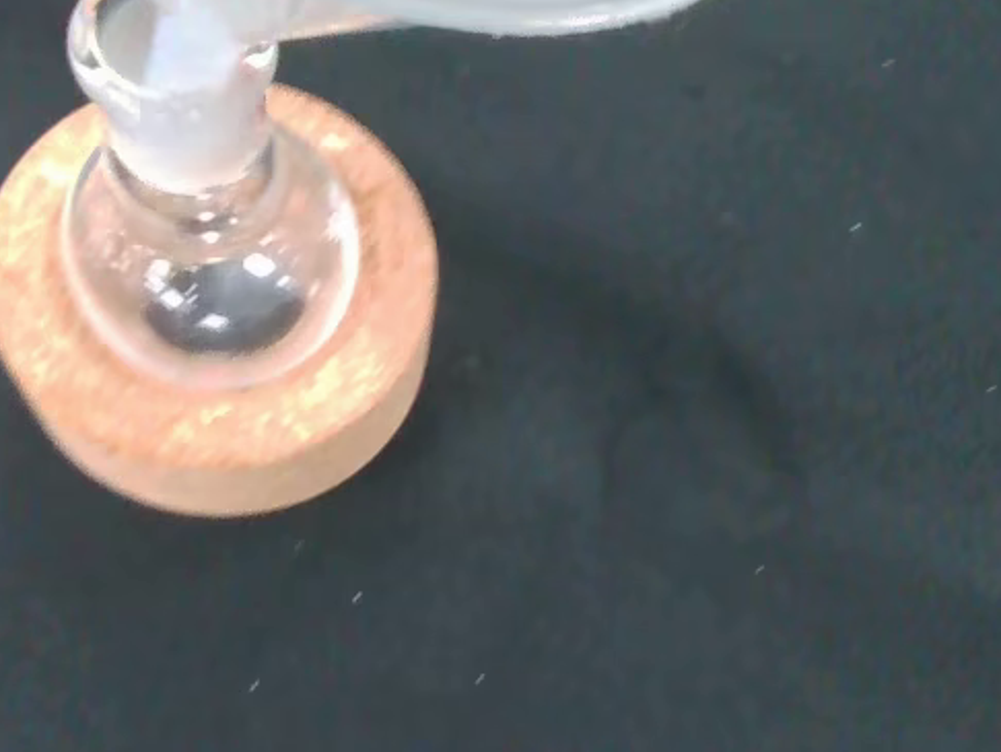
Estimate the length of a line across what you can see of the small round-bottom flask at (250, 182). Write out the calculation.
True size ≈ 4.4 cm
Opposite edges: (81, 175), (345, 186)
Size in the image = √((345 - 81)² + (186 - 175)²) = 264 px
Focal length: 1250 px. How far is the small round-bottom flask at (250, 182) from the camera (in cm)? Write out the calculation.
Depth = focal length × true size / size in the image = 1250 × 4.4 / 264 = 20.8 cm
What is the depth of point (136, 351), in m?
0.214
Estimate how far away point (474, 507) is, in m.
0.242
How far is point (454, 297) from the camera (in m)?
0.257
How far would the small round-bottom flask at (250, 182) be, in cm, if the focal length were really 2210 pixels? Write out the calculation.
Depth = focal length × true size / size in the image = 2210 × 4.4 / 264 = 36.8 cm
